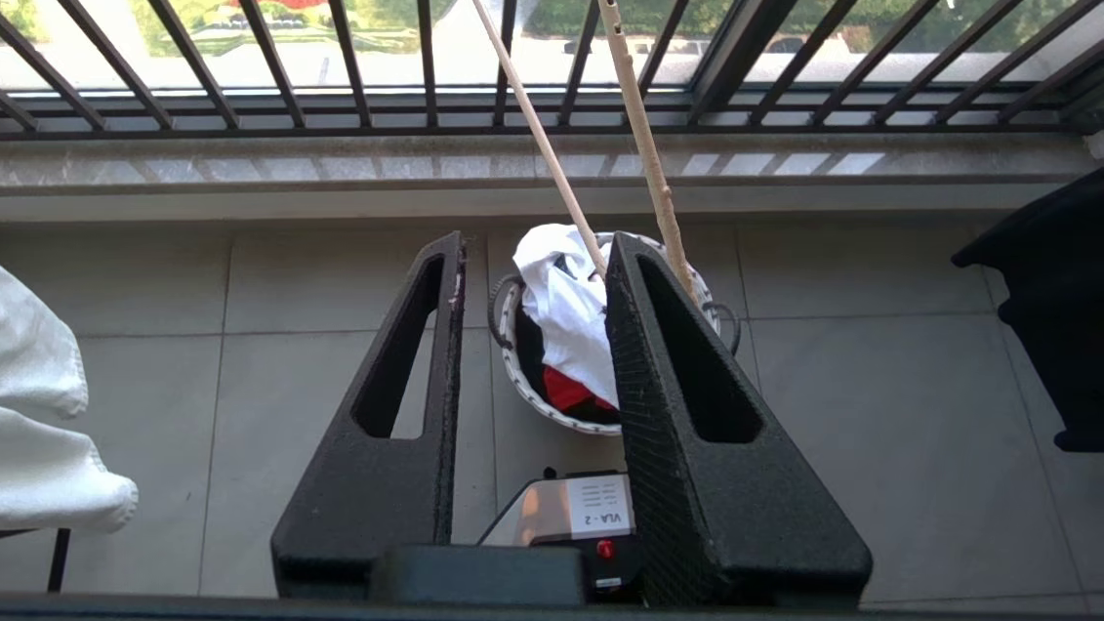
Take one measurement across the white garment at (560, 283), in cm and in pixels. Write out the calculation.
Real size ≈ 28.2 cm
Edge pixels: (550, 224), (579, 382)
Apparent size = √((579 − 550)² + (382 − 224)²) = 161 px
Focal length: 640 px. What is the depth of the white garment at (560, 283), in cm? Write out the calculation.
Depth = focal length × real size ÷ apparent size = 640 × 28.2 ÷ 161 = 112.1 cm
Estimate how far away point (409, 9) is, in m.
1.011
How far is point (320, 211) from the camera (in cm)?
144.6
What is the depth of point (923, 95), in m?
1.303
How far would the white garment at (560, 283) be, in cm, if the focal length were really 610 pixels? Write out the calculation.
Depth = focal length × real size ÷ apparent size = 610 × 28.2 ÷ 161 = 106.8 cm
